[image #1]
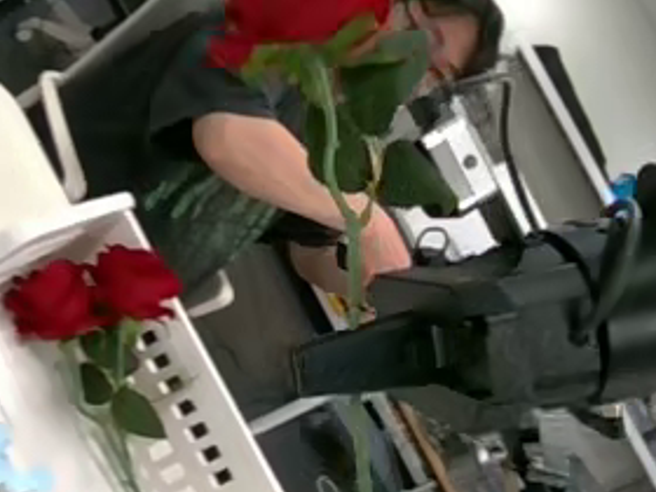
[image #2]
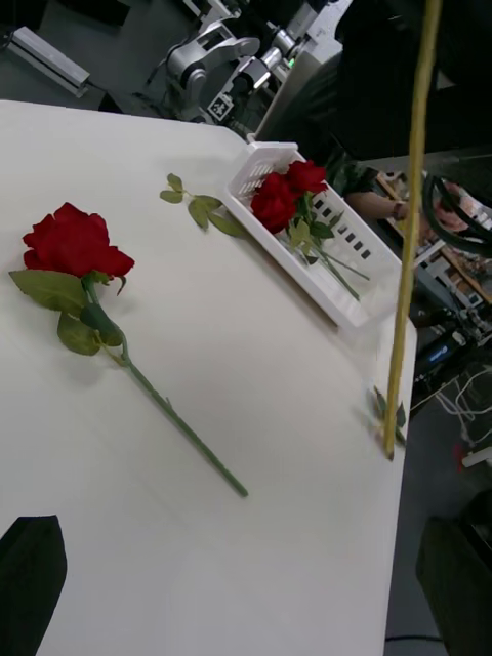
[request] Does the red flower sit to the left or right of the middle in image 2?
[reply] Left
